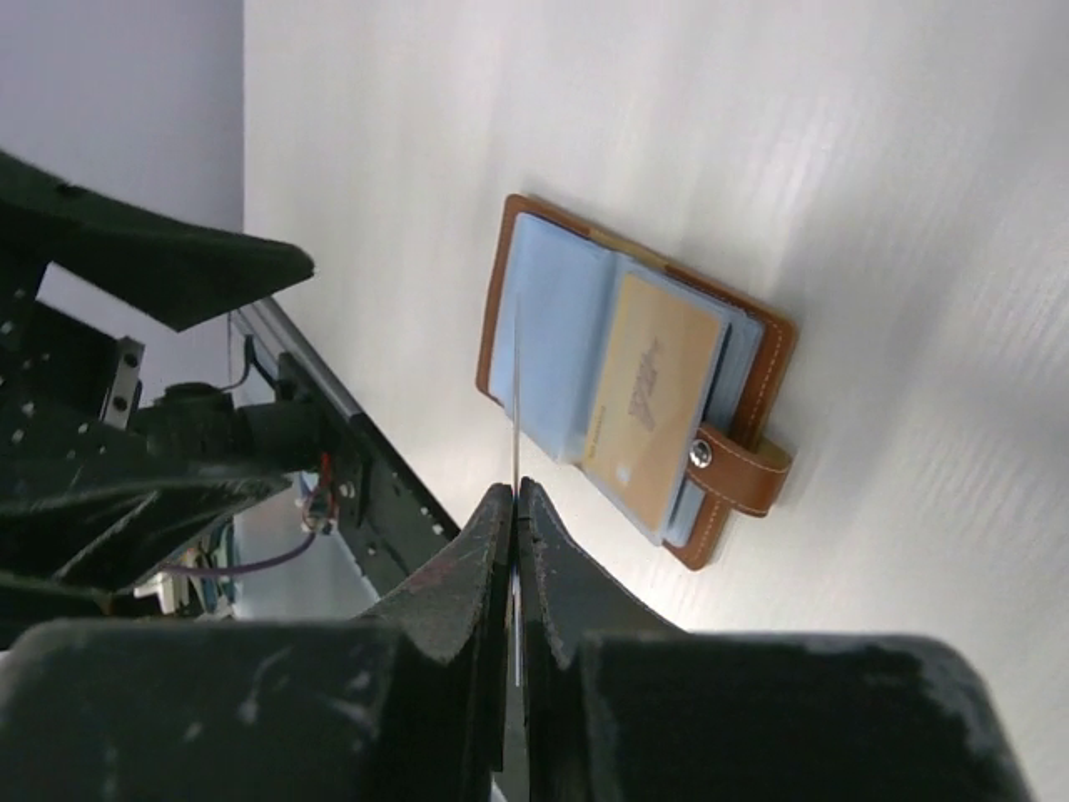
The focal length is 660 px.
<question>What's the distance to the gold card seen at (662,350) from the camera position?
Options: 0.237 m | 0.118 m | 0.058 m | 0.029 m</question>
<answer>0.237 m</answer>
